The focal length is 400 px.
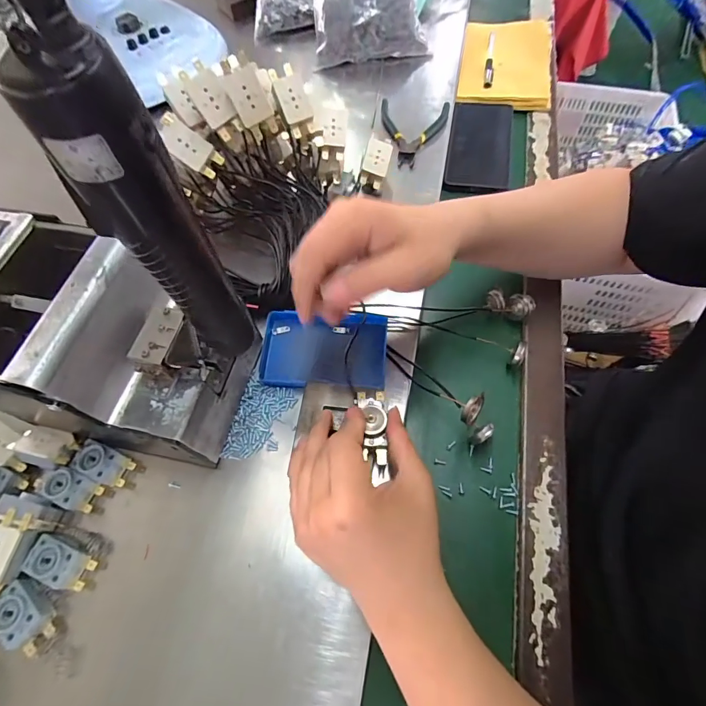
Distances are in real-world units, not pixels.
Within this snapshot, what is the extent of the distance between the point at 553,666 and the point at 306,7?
2.903 feet

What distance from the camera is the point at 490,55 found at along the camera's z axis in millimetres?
624

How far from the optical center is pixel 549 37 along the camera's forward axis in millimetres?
649

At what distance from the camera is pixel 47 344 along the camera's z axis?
0.769ft

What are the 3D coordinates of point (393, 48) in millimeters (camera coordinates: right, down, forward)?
(60, -455, 599)

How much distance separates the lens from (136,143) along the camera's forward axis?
15.1 centimetres

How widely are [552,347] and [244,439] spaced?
30.6cm

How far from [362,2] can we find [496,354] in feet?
1.760

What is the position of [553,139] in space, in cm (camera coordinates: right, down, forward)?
(26.3, -27.9, 52.5)

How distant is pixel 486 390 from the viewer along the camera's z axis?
0.381 meters

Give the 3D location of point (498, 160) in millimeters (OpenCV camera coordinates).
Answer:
(185, -244, 509)

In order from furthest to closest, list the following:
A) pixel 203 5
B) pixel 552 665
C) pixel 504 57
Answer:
pixel 203 5, pixel 504 57, pixel 552 665

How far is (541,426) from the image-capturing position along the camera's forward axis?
0.356 metres

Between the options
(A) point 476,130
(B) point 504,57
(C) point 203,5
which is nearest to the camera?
(A) point 476,130

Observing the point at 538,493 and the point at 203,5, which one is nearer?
the point at 538,493

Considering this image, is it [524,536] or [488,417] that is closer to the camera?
[524,536]

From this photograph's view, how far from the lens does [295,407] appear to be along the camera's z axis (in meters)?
0.359

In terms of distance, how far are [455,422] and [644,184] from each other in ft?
0.814

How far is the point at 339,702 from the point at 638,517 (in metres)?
0.251

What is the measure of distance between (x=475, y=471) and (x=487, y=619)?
107 mm

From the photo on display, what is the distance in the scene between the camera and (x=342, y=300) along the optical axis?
0.805 feet

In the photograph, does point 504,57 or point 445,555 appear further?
point 504,57

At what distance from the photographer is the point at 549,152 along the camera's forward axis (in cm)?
52.1
